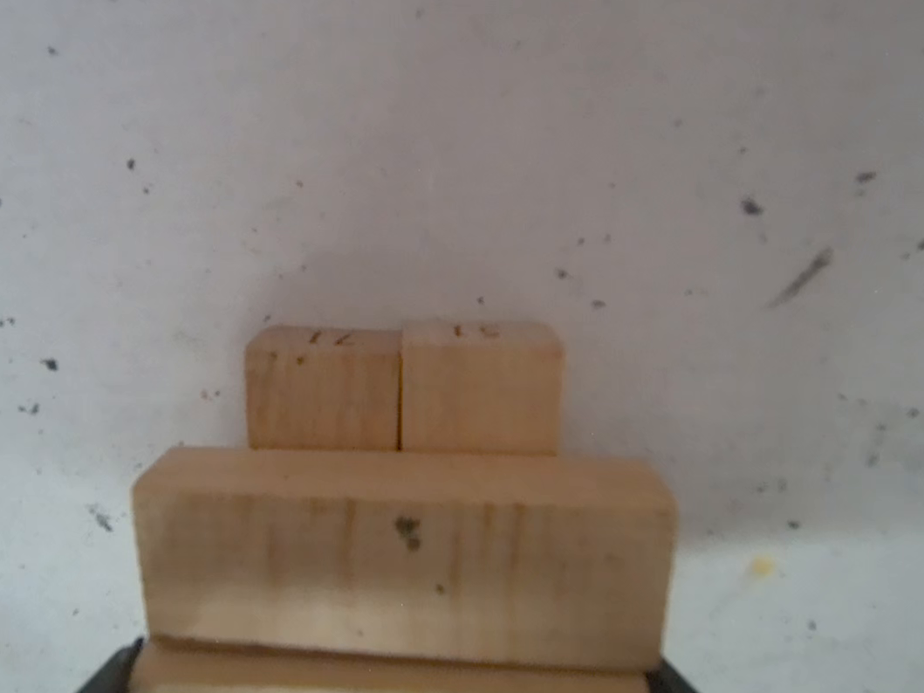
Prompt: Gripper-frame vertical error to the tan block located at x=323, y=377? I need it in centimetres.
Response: Up 4.2 centimetres

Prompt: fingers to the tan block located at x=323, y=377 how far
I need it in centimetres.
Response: Approx. 4.6 centimetres

